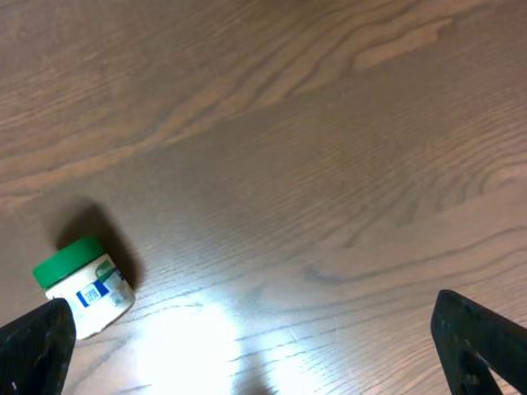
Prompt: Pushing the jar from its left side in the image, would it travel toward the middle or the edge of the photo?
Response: the middle

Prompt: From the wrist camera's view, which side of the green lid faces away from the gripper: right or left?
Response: left

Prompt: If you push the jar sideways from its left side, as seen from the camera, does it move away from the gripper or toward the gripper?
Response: toward the gripper

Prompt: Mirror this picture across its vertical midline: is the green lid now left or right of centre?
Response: right

